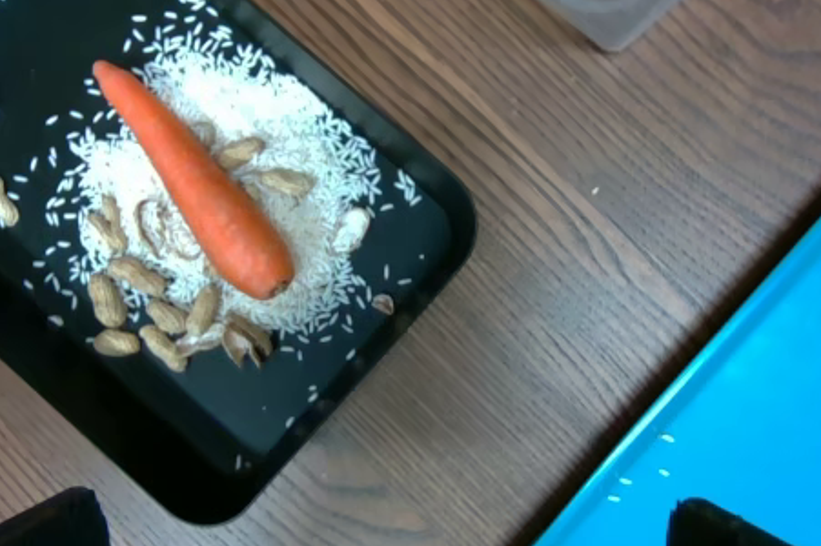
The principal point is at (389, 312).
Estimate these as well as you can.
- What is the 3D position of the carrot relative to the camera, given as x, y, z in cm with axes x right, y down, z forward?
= (-5.8, -2.7, 23.7)
